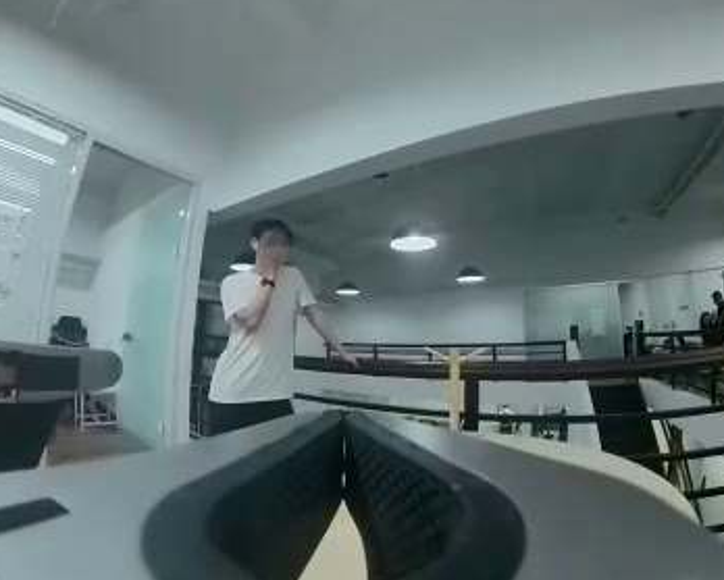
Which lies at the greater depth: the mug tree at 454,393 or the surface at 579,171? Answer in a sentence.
Between the mug tree at 454,393 and the surface at 579,171, the object deeper in the scene is the surface at 579,171.
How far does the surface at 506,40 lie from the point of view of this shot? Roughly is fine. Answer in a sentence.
From the lens, the surface at 506,40 is about 1.4 meters away.
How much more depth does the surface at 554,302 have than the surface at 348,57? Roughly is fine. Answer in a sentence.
The difference in camera distance, the surface at 554,302 minus the surface at 348,57, is 4.2 meters.
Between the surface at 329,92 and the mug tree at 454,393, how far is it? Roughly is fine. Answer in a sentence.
The mug tree at 454,393 and the surface at 329,92 sit about 2.2 meters from each other.
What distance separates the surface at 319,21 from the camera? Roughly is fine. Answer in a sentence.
The range from the camera to the surface at 319,21 is 2.0 meters.
